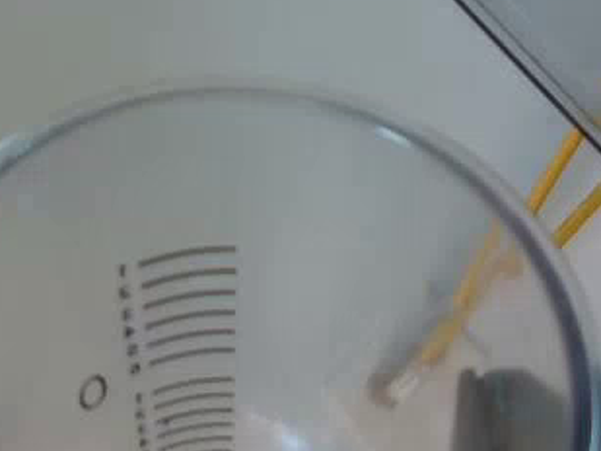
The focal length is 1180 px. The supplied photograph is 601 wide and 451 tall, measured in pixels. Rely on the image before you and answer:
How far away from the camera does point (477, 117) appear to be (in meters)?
0.887

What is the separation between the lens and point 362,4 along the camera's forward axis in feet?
2.920

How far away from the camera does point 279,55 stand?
0.883 m

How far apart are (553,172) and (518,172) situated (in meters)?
0.026

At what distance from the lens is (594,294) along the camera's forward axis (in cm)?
87.2

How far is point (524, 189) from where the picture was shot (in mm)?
881

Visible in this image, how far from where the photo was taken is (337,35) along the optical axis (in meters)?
0.886

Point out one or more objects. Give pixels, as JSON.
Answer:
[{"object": "measuring glass", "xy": [232, 381]}]

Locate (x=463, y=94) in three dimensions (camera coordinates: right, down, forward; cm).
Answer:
(12.0, -9.7, 88.9)

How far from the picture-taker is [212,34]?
34.39 inches

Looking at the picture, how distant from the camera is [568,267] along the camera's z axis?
2.710 ft

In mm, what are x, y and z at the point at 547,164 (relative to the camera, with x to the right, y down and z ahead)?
(179, -45, 883)
